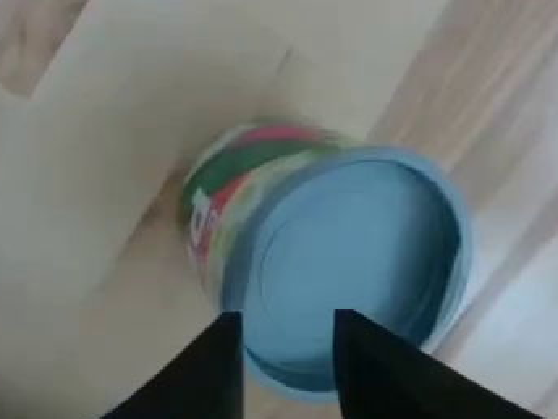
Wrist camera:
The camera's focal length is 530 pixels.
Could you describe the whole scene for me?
A cylindrical container with a blue lid and a colourful label rests on a pale, wood-look surface. Two dark gripper fingers reach in from the bottom of the view, close to the lid. The picture is a little blurry.
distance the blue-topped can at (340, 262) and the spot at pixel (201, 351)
0.050 metres.
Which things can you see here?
A blue-lidded container with a colourful label, two dark gripper fingers and a wood-look surface.
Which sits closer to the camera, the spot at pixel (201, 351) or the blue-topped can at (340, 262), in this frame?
The spot at pixel (201, 351).
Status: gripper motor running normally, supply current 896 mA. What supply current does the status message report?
896 mA
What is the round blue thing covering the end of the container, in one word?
Lid
